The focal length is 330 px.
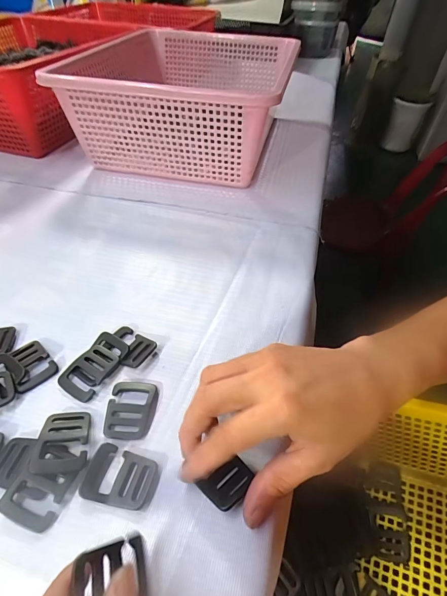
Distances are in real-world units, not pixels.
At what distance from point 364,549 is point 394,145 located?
2699 millimetres

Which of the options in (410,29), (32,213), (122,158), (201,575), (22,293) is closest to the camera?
(201,575)

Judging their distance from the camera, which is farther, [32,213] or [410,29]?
[410,29]

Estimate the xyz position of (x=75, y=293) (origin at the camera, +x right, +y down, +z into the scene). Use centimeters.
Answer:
(-14.5, -0.4, 32.5)

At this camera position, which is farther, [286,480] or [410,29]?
[410,29]

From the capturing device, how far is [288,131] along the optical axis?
2.064 ft

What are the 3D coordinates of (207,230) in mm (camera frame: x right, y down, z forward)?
(-20, -82, 403)

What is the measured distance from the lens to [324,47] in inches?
43.95

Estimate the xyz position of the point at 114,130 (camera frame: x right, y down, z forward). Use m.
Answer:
(-0.143, -0.220, 0.436)

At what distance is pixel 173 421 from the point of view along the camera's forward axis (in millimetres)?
240

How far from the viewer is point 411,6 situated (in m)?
1.791

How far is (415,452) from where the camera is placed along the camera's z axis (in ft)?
1.081

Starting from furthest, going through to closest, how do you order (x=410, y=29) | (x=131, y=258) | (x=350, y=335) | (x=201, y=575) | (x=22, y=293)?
(x=350, y=335) > (x=410, y=29) > (x=131, y=258) > (x=22, y=293) > (x=201, y=575)

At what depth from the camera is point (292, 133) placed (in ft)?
2.036

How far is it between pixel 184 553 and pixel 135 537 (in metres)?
0.031

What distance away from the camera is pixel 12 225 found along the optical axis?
402 millimetres

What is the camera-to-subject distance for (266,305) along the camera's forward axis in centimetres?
32.1

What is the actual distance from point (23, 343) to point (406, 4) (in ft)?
7.946

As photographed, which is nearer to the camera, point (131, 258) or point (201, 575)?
point (201, 575)

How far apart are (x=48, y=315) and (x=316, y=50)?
120.6 cm

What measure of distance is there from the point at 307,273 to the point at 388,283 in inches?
89.78

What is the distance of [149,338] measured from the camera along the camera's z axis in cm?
28.9

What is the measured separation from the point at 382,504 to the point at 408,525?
0.081 feet
